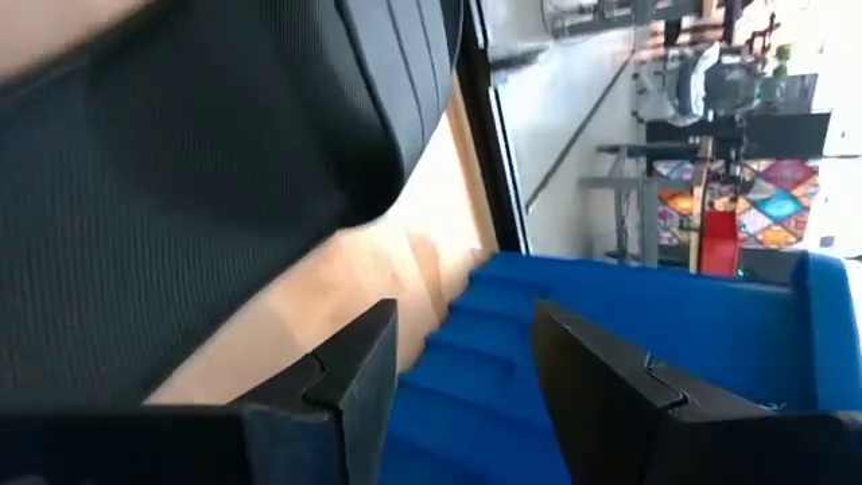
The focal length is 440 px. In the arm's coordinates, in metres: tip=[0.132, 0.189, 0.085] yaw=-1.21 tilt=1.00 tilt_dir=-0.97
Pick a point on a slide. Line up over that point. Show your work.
Slide: at (177, 177)
Where the gripper would land: (269, 281)
Offset right in the image ≈ -0.030 m
Offset up in the image ≈ 0.037 m
Image right, in the arm's axes = (cos(yaw), sin(yaw)) = (cos(-1.21), sin(-1.21)) = (0.353, -0.936)
Image up, in the arm's axes = (-sin(yaw), cos(yaw)) = (0.936, 0.353)
Move = offset right × image right + offset up × image up = -0.030 × (0.353, -0.936) + 0.037 × (0.936, 0.353) = (0.024, 0.041) m
New position = tip + move = (0.132, 0.189) + (0.024, 0.041) = (0.156, 0.230) m
Distance to move = √(0.024² + 0.041²) = 0.048 m
Lined up to begin with (within 0.02 m)? 0.048 ≥ 0.02, so no
